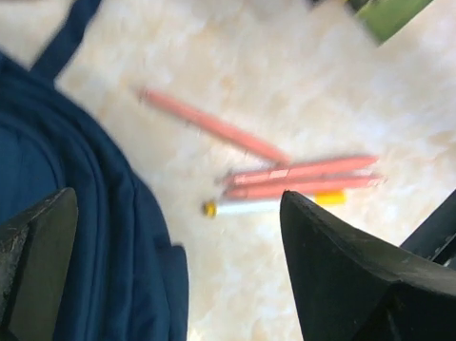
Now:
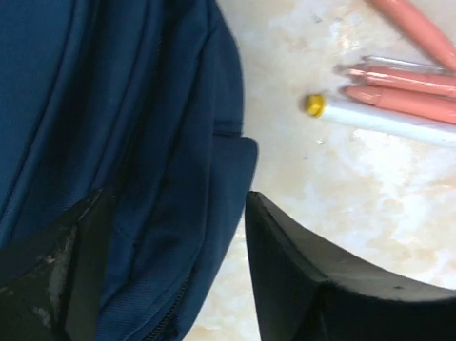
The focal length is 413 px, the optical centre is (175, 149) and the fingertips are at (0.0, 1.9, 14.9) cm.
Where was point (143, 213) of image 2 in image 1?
[127, 310]
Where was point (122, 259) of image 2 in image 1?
out of view
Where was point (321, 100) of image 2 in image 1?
[213, 204]
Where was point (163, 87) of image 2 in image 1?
[118, 228]
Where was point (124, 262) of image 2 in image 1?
out of view
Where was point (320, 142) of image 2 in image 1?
[222, 232]
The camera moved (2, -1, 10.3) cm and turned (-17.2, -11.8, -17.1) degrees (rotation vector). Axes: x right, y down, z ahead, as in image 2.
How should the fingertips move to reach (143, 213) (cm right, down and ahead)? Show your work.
Same point in image 1: (127, 310)
Lens distortion: small
Without the rotation = (127, 310) rotated by (17.2, 11.8, 17.1) degrees = (188, 172)
Disparity in x = 188 - 143 = 45 px
Pixels from centre = 188 - 175 = 13 px
Depth = (focal length * move right - pixels from centre * move ahead) / disparity = (413 * 2 - 13 * 10.3) / 45 = (826 - 133.9) / 45 = 692.1 / 45 = 15.4 cm
Right of the camera = (x - centre x) * depth / focal length = (143 - 175) * 15.4 / 413 = -1.2 cm
Down from the camera = (y - centre y) * depth / focal length = (213 - 149) * 15.4 / 413 = 2.4 cm
Offset = (right, down, depth) - fingertips = (-1.2, 2.4, 15.4) - (0.0, 1.9, 14.9) = (-1.2, 0.5, 0.5) cm
Between the fingers? yes
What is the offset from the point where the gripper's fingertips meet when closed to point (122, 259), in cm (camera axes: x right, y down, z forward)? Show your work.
Same point in image 1: out of view, so can't triangulate
Estimated depth ~ 16.9 cm
Right of the camera = (x - centre x) * depth / focal length = (122 - 175) * 16.9 / 413 = -2.2 cm
Down from the camera = (y - centre y) * depth / focal length = (259 - 149) * 16.9 / 413 = 4.5 cm
Offset = (right, down, depth) - fingertips = (-2.2, 4.5, 16.9) - (0.0, 1.9, 14.9) = (-2.2, 2.6, 2.0) cm
Between the fingers? no
